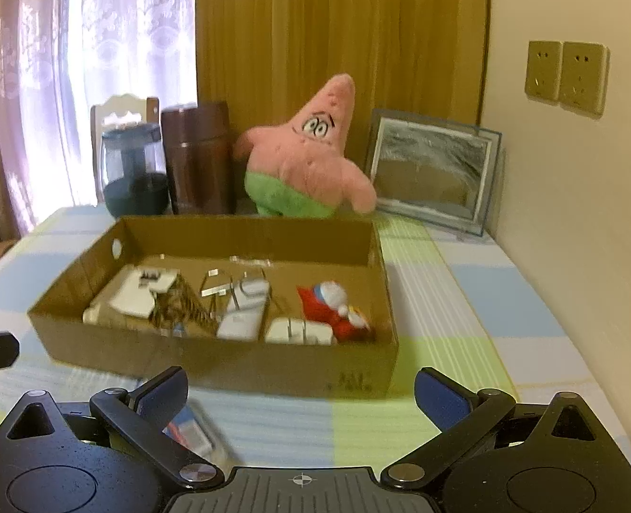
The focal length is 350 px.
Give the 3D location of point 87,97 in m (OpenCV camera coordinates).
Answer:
(-0.984, -0.724, 1.216)

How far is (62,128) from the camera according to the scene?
1250 mm

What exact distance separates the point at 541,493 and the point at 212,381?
0.876 ft

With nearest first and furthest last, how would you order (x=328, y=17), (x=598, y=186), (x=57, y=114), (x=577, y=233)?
(x=598, y=186) < (x=577, y=233) < (x=328, y=17) < (x=57, y=114)

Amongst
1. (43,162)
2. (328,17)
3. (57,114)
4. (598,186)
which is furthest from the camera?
(43,162)

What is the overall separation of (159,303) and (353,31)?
1.666 feet

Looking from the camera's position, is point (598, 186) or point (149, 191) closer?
point (598, 186)

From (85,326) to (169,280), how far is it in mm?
164

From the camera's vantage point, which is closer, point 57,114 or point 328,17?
point 328,17

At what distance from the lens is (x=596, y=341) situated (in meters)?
0.296

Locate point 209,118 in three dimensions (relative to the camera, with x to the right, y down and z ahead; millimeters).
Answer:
(-156, -209, 490)

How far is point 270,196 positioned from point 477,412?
0.474 metres

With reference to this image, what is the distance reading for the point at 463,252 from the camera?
500mm

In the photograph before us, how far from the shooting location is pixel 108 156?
50.3 centimetres

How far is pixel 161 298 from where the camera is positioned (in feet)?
1.225

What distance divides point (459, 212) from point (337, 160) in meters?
0.212

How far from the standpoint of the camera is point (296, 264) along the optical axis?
453 mm

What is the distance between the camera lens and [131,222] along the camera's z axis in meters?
0.437

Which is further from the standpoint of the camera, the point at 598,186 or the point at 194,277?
the point at 194,277

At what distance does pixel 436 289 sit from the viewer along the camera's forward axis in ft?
1.373

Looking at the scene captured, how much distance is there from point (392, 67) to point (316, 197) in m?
0.274

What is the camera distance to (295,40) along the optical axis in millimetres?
511

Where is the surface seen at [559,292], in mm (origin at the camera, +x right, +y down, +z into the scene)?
(311, 39, 375)
